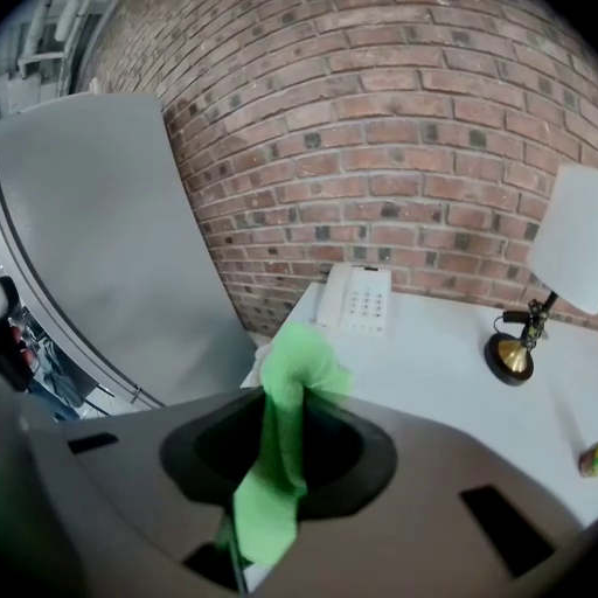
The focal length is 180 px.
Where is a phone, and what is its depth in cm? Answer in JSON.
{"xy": [355, 299], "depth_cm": 40.7}
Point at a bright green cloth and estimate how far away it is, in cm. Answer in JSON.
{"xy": [300, 362], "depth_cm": 9.7}
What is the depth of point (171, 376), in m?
0.531
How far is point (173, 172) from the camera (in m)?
0.434
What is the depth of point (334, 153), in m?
0.327
